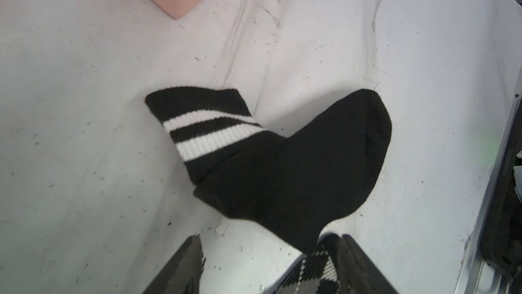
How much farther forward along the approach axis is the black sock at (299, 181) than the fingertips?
0.059 m

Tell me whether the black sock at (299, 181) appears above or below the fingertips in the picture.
above

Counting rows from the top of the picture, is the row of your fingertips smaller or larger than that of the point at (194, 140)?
larger

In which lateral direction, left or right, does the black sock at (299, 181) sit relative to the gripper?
right

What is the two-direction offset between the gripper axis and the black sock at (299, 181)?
right: 0.026 m, down: 0.021 m

